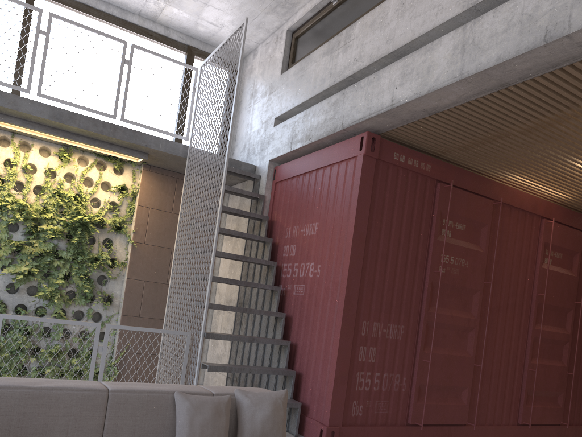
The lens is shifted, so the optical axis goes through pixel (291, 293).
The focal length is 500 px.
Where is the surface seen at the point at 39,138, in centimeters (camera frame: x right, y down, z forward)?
(-317, -195, 627)

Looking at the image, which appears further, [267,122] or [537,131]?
[267,122]

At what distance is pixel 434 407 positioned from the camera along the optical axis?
5.46 meters

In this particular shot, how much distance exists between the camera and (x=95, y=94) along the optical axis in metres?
6.66

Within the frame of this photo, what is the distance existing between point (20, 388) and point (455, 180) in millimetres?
4711

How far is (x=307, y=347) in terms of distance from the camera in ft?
17.4

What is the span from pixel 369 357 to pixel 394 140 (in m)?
2.26

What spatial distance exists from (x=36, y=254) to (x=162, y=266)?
1.57m

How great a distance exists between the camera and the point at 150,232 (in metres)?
6.89

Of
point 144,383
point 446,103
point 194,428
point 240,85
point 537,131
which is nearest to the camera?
point 194,428

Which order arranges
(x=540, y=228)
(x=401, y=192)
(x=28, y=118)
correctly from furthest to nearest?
(x=540, y=228) → (x=28, y=118) → (x=401, y=192)

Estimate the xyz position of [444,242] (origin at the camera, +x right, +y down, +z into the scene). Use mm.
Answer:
(1621, -543, 5256)

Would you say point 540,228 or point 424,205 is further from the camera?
point 540,228

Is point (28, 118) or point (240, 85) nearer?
point (28, 118)

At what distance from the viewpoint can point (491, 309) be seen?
19.5ft

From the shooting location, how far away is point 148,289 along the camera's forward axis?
6902 millimetres

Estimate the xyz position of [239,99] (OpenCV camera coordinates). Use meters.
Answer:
(-0.79, -2.98, 7.64)

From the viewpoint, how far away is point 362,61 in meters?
4.91

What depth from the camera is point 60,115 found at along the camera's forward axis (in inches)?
218

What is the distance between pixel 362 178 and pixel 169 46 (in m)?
4.11

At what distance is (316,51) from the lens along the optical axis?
5.76 m

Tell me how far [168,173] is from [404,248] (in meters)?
3.62

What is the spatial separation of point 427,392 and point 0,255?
529 cm
